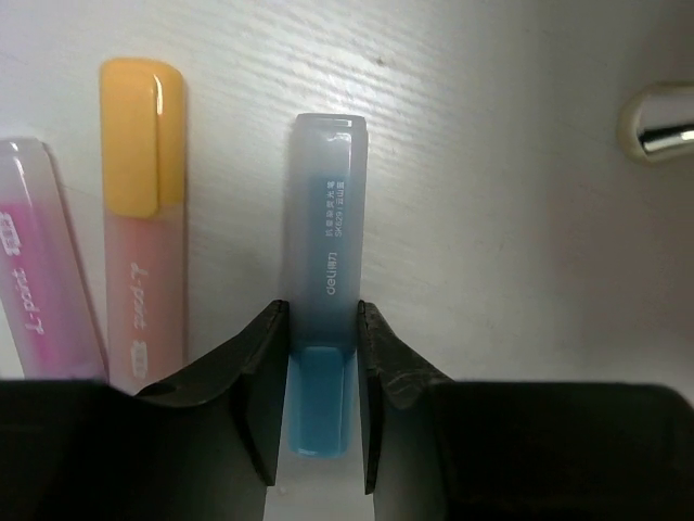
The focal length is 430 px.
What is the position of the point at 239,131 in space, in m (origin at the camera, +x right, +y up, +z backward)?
(-0.032, 0.043, -0.137)

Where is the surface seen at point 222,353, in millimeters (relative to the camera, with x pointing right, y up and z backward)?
(-26, -20, -96)

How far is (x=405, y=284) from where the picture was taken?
0.503 feet

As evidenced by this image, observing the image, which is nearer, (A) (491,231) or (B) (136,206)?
(B) (136,206)

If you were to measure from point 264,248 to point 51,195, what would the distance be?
6.8 cm

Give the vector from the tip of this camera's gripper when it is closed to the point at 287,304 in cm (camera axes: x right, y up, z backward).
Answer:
(-1.2, 0.4, 0.8)

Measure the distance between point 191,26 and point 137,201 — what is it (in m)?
0.06

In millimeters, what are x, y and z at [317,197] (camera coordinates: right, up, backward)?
(-7, 21, -130)

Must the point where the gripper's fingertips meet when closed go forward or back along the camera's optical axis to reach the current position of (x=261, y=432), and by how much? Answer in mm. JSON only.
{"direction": "back", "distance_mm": 57}

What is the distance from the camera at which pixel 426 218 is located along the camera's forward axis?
149 mm

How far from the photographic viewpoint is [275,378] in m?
0.11

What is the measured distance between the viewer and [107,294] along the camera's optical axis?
137 mm

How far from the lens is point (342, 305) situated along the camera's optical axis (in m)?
0.14

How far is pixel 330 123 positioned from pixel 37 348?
0.382 feet

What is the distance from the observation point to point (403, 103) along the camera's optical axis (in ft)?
0.46

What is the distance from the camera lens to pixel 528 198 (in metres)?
0.15

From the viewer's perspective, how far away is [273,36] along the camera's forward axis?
0.432 feet

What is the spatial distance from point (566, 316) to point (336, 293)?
0.09 meters

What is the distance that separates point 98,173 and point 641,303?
7.95 inches

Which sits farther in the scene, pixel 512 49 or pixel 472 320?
pixel 472 320

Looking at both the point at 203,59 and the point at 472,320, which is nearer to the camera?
the point at 203,59

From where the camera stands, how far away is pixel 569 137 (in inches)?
5.76

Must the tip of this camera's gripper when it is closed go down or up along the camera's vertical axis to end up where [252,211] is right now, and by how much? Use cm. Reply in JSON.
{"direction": "up", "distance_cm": 3.5}

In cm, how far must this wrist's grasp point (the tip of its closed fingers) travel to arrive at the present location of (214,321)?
3.9

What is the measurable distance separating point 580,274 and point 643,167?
43 millimetres
